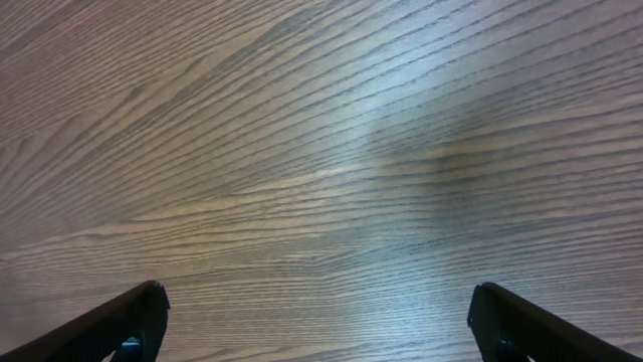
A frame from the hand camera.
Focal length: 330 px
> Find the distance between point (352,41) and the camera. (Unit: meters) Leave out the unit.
0.236
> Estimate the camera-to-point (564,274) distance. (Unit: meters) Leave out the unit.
0.230
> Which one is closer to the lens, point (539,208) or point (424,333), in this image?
point (539,208)
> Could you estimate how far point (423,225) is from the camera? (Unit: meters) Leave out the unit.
0.253
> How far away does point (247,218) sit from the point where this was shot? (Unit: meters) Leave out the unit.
0.302
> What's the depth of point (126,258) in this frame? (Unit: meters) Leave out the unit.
0.368
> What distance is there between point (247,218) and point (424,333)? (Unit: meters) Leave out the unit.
0.184
